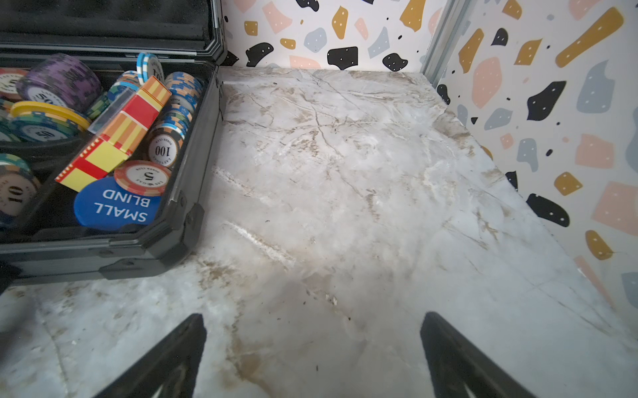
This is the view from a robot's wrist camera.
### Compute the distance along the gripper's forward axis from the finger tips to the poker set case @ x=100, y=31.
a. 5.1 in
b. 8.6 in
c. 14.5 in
b

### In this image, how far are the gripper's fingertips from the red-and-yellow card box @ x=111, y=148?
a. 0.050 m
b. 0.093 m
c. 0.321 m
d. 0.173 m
d

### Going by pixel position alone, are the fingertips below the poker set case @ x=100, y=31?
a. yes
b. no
a

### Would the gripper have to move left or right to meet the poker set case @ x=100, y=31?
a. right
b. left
b

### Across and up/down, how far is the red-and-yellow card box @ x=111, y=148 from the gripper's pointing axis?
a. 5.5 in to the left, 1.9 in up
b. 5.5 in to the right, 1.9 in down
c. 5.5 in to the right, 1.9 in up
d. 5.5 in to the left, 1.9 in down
a

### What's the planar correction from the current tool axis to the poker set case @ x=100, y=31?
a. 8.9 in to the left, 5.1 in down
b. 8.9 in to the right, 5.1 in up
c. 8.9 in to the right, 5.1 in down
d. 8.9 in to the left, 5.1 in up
d

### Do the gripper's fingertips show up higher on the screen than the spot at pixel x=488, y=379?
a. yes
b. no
a

